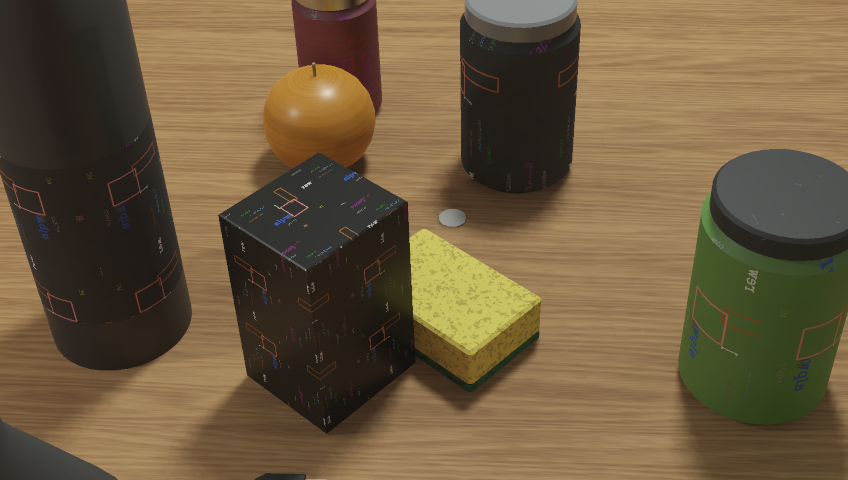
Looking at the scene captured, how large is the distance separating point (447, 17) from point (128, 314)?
0.458 metres

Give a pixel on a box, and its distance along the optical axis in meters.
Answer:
(321, 288), 0.628 meters

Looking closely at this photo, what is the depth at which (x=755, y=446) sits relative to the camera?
2.228 ft

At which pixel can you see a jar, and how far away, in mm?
(518,91), 797 mm

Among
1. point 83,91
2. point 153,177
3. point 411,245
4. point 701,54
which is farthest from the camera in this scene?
point 701,54

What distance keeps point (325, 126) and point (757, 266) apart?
0.337 meters

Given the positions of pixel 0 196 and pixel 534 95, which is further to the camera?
pixel 0 196

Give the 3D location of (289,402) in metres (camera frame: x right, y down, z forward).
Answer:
(-0.079, 0.096, 0.708)

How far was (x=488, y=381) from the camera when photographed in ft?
2.371

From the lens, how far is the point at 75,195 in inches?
25.60

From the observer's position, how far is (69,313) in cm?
71.0

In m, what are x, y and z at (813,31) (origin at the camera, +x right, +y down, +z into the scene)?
(0.329, -0.176, 1.016)

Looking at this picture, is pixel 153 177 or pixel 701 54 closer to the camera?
pixel 153 177

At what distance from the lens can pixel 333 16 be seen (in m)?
0.865

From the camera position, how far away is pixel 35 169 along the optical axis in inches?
25.15

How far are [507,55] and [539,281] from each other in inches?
5.86

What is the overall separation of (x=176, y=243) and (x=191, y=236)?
0.101 m

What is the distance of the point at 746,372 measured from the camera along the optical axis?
2.167 feet

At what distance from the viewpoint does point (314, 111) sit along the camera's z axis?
0.832m
